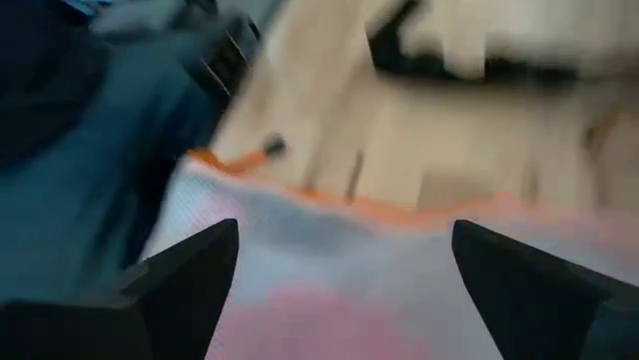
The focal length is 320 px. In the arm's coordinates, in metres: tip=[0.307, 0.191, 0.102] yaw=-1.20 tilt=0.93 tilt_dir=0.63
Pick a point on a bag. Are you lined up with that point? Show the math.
Bag: at (399, 270)
Where the gripper would land if lowered vertically: (394, 293)
Gap right in the image: about 0.005 m
Gap up in the image: about 0.014 m
Image right, in the arm's axes = (cos(yaw), sin(yaw)) = (cos(-1.20), sin(-1.20)) = (0.362, -0.932)
Image up, in the arm's axes = (-sin(yaw), cos(yaw)) = (0.932, 0.362)
Move = gap right * image right + gap up * image up = 0.005 * (0.362, -0.932) + 0.014 * (0.932, 0.362) = (0.015, 0.000) m
Goal = tip + move = (0.307, 0.191) + (0.015, 0.000) = (0.322, 0.191) m
Distance to move = sqrt(0.015^2 + 0.000^2) = 0.015 m
Lined up (within 0.02 m)? 0.015 < 0.02, so yes
